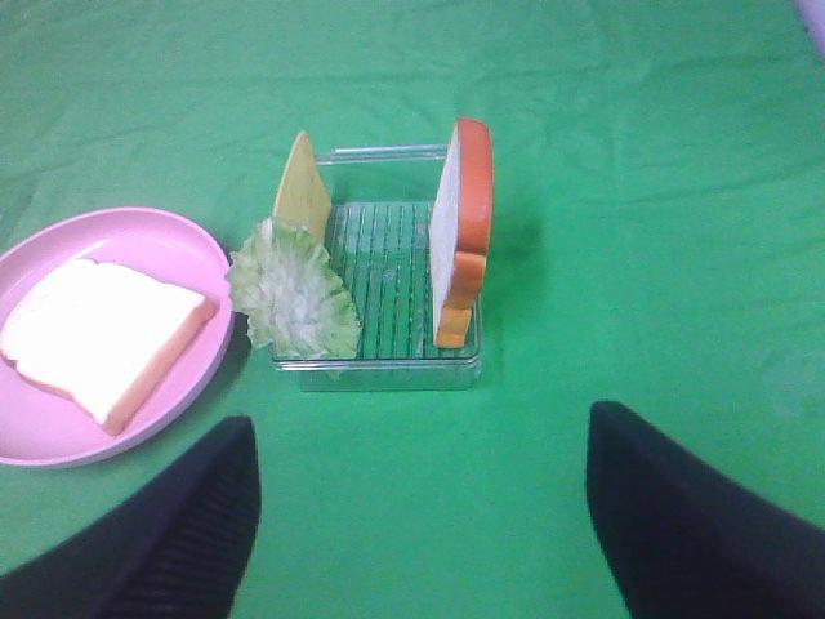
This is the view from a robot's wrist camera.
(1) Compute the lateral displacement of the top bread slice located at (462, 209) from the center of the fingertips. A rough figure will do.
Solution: right: 3 cm
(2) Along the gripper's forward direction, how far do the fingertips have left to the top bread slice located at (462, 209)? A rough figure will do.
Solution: ~25 cm
